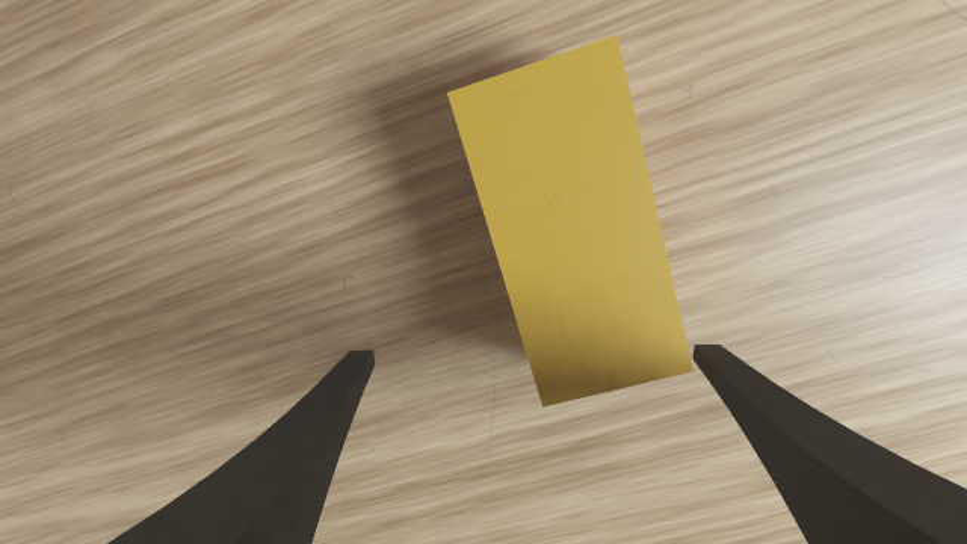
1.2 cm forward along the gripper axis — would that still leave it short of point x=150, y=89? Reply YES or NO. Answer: YES
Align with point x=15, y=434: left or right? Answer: Left
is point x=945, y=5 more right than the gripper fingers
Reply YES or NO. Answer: YES
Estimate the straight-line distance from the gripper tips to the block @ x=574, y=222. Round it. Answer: Approx. 4 cm
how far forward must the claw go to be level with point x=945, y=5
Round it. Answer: Approx. 2 cm
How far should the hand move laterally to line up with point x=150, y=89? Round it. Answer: Left: 11 cm
